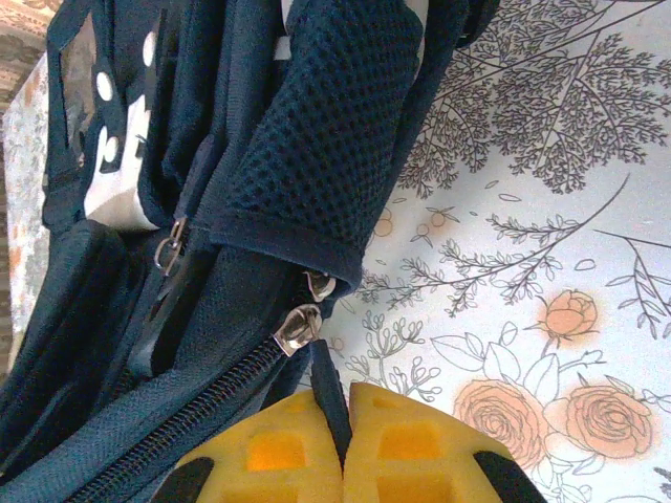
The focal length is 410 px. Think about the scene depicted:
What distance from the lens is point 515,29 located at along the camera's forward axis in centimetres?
16.7

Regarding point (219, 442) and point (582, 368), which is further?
point (582, 368)

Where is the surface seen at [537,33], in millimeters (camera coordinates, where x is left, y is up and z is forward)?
(-79, 87, 162)

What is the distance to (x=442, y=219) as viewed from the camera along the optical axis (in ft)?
0.615

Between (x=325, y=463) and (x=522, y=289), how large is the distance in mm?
131

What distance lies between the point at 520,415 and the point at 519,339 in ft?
0.103

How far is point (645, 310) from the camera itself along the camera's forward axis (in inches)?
5.54

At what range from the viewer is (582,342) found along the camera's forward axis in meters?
0.153

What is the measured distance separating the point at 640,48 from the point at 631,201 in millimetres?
53

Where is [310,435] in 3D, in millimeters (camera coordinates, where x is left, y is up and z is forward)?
(5, -31, 69)

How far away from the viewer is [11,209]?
648mm

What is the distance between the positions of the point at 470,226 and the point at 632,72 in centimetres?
7.9

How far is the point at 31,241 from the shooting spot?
1.894 feet

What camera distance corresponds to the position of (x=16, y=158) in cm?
62.5

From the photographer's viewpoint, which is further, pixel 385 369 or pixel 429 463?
pixel 385 369

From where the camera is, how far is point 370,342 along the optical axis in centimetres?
21.3

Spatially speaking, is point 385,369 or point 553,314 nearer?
point 553,314
